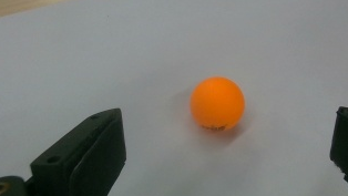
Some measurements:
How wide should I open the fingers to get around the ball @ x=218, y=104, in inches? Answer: 1.5
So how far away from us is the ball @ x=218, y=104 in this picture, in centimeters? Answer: 16.2
